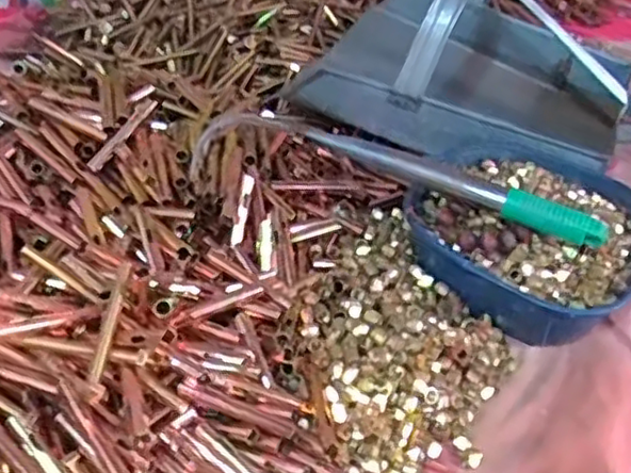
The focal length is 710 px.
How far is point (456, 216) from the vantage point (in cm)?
61.8

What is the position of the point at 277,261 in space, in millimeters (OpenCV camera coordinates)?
(-31, 22, 617)

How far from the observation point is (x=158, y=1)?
3.485 ft

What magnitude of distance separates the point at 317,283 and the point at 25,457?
0.845ft

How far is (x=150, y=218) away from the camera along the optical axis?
588 mm

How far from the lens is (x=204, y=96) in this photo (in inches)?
30.11

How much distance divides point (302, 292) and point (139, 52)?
0.567 metres

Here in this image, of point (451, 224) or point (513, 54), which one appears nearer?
point (451, 224)

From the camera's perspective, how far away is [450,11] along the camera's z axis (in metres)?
0.728

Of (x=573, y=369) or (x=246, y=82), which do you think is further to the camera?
(x=246, y=82)

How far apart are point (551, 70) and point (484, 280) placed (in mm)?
533

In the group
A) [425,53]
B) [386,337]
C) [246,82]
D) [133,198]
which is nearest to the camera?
[386,337]

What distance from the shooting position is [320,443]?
505 mm

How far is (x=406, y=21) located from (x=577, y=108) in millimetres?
276

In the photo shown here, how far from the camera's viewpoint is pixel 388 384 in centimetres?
54.5

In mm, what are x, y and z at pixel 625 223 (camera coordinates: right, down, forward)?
(291, -13, 639)

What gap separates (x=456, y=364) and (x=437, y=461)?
87mm

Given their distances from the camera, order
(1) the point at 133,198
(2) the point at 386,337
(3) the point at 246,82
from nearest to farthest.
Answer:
(2) the point at 386,337 < (1) the point at 133,198 < (3) the point at 246,82

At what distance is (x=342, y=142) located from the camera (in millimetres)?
612

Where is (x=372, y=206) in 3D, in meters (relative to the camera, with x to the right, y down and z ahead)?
(0.062, -0.032, 0.751)

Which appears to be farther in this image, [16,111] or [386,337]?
[16,111]

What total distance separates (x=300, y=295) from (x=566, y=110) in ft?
1.805

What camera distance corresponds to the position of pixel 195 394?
0.495 m
